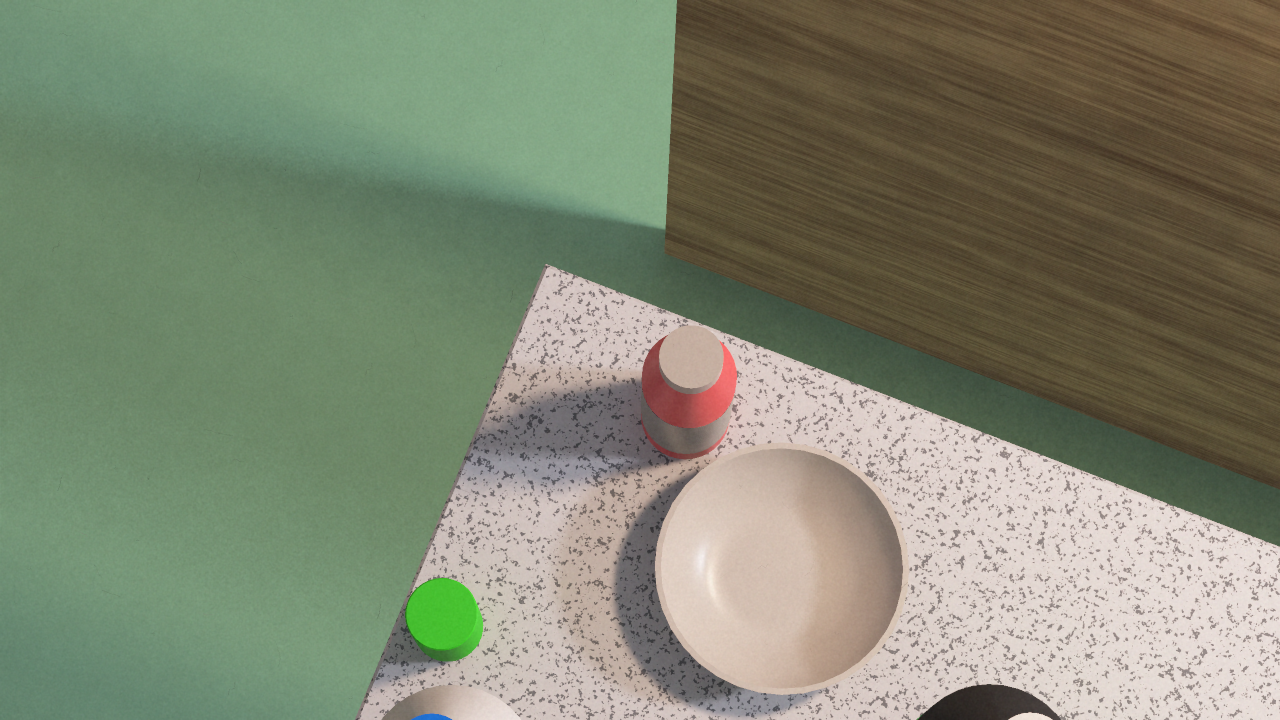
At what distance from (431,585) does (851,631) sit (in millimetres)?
211

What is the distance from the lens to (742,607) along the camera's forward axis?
1.35m

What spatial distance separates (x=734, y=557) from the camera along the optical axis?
135.5 cm

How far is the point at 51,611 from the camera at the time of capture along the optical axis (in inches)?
83.09

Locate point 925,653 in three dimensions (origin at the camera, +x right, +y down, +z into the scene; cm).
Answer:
(14.4, 14.8, 134.9)

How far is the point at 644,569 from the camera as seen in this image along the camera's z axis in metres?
1.36

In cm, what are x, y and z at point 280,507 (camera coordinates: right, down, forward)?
(-28.6, 11.7, 213.0)

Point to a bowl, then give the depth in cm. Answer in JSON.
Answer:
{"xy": [781, 568], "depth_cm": 135.4}

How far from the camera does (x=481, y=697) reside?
45.25 inches

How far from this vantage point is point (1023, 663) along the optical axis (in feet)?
4.42

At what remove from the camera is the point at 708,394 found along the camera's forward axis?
1261 millimetres

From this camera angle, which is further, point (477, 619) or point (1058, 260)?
point (1058, 260)

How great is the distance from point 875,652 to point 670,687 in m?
0.11

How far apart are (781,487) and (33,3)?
3.606 ft

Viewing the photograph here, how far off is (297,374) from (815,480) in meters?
0.88

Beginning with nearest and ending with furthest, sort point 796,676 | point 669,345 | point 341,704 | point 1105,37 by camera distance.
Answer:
point 669,345 < point 796,676 < point 1105,37 < point 341,704

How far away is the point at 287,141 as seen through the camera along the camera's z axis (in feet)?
7.21

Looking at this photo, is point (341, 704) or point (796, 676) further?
point (341, 704)
